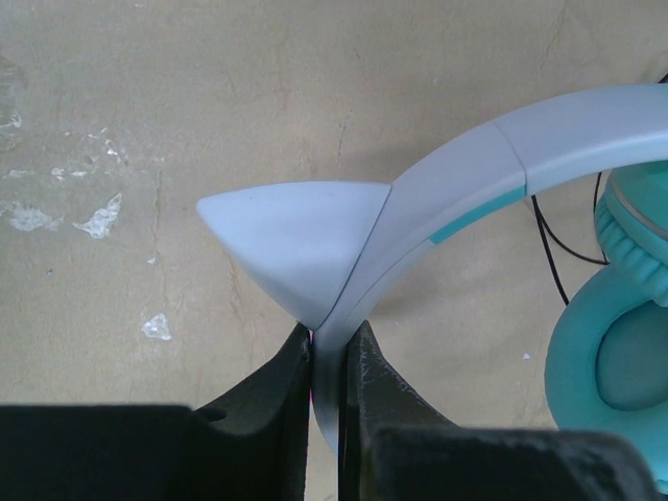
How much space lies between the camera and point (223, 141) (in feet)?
0.850

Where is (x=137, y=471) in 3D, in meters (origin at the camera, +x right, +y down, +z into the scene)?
(-0.014, 0.015, 0.031)

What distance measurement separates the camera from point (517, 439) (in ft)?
0.106

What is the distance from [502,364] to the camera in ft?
1.049

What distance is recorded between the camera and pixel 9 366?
0.890ft

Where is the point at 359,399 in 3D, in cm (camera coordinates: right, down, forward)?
(0.5, 2.7, 8.1)

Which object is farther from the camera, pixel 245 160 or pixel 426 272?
pixel 426 272

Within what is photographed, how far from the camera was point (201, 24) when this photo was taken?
0.801 feet

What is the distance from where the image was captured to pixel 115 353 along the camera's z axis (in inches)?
10.96

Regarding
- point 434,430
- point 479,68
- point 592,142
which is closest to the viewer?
point 434,430

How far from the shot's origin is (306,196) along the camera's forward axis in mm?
116

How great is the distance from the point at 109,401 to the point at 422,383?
0.203 meters

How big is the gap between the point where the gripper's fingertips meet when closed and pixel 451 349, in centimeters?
18.6

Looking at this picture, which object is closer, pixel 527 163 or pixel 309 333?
pixel 527 163

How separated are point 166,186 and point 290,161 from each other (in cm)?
7.2

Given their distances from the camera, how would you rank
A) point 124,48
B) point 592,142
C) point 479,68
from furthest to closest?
1. point 479,68
2. point 124,48
3. point 592,142

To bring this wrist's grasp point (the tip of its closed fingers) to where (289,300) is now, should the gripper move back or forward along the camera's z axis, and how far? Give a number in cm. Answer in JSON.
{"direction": "back", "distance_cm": 3.2}

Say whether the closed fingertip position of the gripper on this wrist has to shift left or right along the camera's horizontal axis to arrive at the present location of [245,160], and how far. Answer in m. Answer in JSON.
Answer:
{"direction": "left", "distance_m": 0.052}

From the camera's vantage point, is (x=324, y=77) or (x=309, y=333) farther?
(x=324, y=77)

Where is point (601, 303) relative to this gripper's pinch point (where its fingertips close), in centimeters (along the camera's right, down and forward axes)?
(9.3, -0.8, 0.4)

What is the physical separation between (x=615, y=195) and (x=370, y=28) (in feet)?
0.631

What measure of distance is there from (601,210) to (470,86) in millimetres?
180

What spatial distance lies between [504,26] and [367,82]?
92 mm

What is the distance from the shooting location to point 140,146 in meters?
0.254

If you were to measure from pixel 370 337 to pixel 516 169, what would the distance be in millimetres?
56

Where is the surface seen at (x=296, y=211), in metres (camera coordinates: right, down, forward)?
(-0.009, -0.010, 0.115)

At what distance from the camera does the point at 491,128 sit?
0.330 ft
